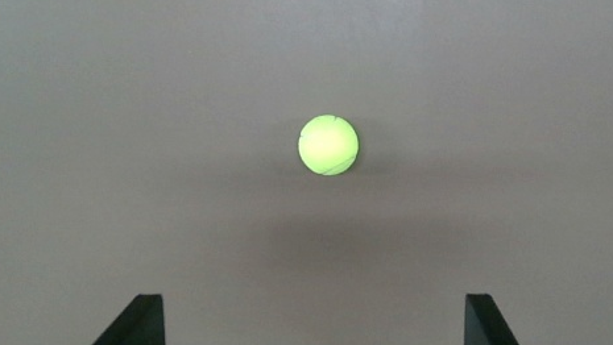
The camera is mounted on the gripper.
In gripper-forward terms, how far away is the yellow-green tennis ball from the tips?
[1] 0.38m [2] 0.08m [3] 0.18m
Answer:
[1]
